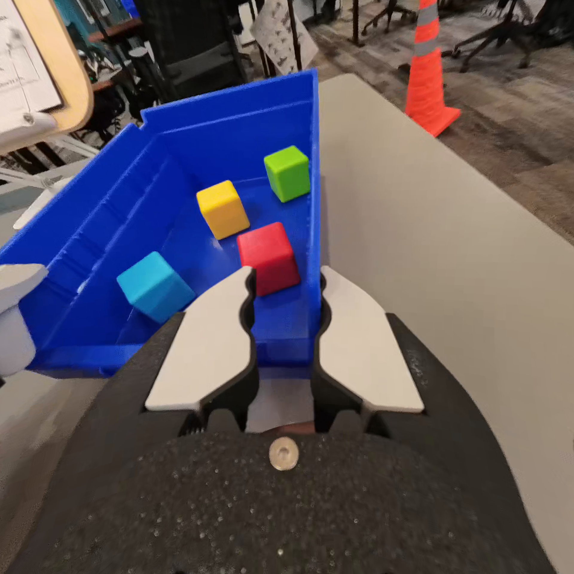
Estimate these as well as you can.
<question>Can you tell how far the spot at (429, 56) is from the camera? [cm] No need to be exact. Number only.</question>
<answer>125</answer>
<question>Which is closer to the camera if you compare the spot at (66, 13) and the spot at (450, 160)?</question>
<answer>spot at (450, 160)</answer>
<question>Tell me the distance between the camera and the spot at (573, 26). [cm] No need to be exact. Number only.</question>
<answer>182</answer>
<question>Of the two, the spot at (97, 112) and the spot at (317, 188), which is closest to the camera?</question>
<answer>spot at (317, 188)</answer>
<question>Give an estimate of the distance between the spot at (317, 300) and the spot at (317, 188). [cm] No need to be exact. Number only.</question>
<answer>8</answer>
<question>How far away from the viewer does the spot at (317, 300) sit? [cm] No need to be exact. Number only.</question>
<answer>10</answer>
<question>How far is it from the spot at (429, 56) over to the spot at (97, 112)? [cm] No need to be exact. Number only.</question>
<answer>269</answer>
